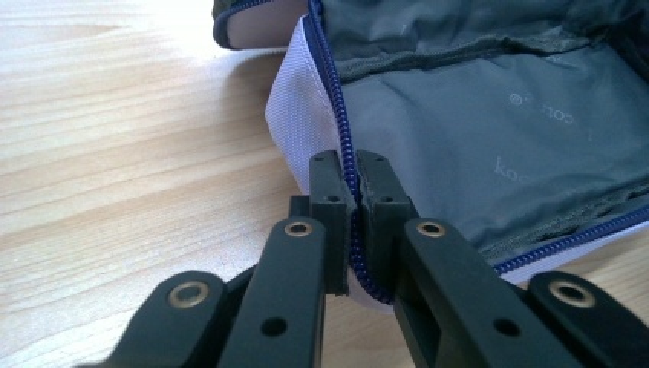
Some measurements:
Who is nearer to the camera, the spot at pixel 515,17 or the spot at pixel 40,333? spot at pixel 40,333
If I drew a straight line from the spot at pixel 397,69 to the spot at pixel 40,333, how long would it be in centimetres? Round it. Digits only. 21
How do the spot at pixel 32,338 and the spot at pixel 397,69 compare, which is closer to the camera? spot at pixel 32,338
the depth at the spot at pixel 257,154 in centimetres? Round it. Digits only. 18
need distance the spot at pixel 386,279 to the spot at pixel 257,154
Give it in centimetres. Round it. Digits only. 12
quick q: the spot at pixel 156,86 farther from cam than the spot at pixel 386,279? yes
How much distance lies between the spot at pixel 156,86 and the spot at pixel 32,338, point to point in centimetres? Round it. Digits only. 13
